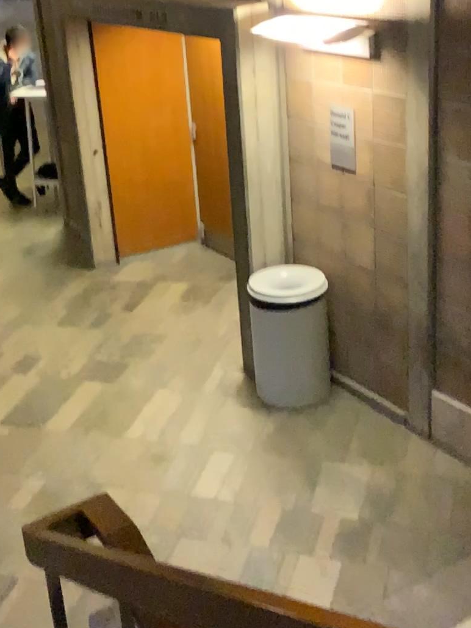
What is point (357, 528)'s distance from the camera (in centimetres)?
471

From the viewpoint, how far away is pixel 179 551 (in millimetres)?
4586

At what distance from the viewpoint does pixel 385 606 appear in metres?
4.26

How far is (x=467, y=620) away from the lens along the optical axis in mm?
4134
